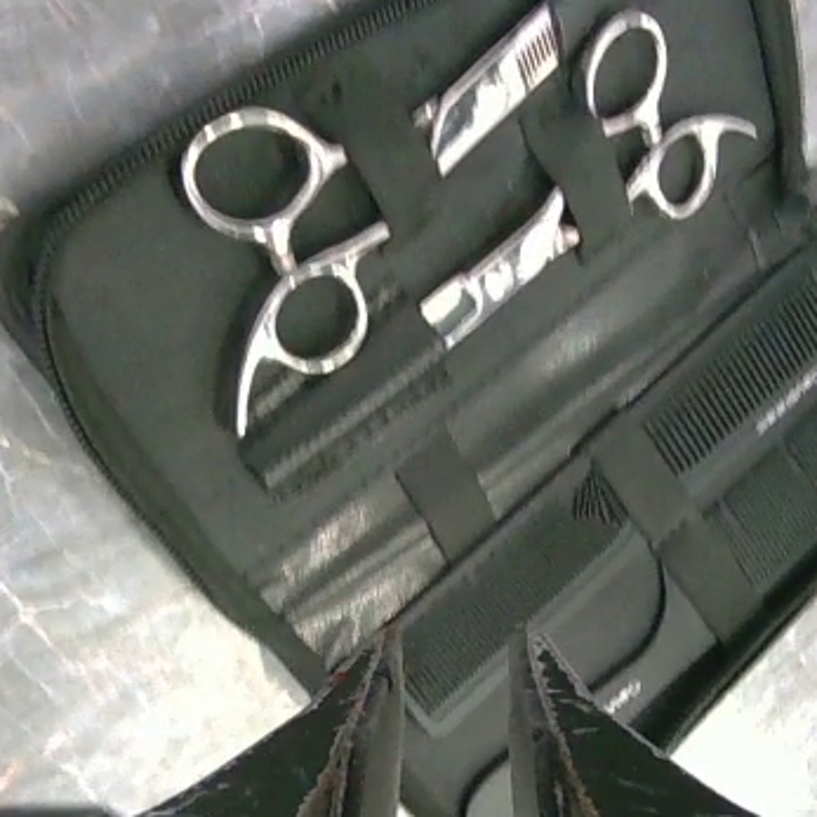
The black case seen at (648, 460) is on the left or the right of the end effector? right
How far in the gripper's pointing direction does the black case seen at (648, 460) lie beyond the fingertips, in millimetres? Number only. 105
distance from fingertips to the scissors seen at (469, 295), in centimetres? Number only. 11
